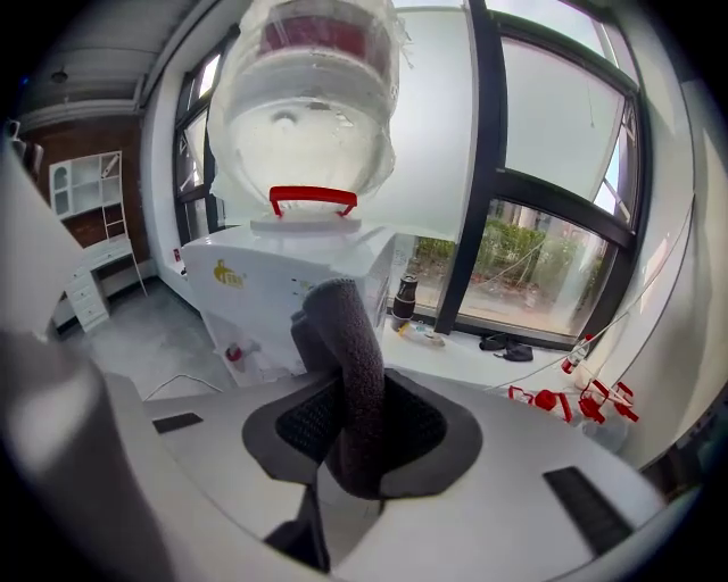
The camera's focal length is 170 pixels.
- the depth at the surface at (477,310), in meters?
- Its depth is about 0.834m.
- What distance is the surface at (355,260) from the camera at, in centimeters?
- 14.7cm or so.
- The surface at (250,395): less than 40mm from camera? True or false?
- false
